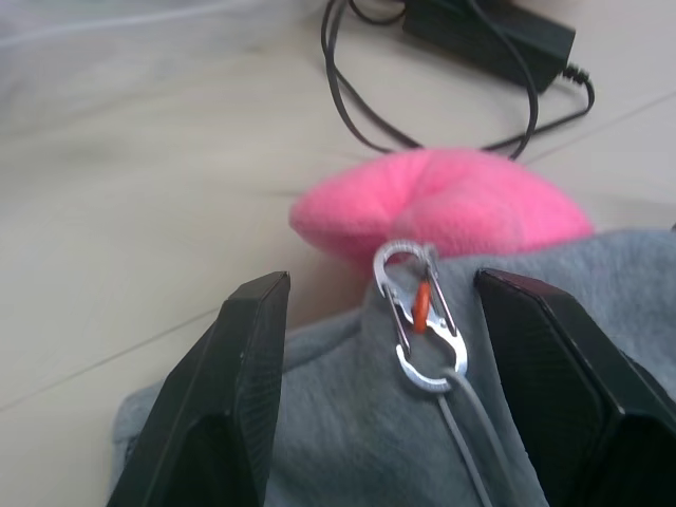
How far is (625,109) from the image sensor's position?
256mm

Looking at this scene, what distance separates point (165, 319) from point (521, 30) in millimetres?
263

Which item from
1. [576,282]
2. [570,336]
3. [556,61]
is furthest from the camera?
[556,61]

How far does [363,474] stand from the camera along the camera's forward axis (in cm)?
8.9

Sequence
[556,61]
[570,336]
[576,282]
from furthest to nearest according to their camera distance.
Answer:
[556,61]
[576,282]
[570,336]

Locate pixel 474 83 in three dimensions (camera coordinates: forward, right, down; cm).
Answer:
(26.1, 8.7, -10.9)

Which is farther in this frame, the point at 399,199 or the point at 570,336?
the point at 399,199

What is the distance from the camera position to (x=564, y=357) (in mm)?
65

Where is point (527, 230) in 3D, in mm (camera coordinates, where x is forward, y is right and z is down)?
(114, 52, -7)

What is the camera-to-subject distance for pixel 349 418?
94mm

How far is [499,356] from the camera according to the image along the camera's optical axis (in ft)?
0.293

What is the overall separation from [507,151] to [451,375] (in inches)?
7.22

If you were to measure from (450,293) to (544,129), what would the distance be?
186mm

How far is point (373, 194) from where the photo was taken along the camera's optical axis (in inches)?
4.98

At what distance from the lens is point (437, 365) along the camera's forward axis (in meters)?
0.089

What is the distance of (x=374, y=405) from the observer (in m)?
0.091

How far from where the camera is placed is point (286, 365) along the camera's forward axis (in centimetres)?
10.7

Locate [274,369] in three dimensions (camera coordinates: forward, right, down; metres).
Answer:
(0.082, -0.013, 0.022)

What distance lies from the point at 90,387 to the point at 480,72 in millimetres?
274

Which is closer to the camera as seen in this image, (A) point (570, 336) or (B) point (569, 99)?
(A) point (570, 336)

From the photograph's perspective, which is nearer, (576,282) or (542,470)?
(542,470)

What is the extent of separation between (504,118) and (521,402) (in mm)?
211
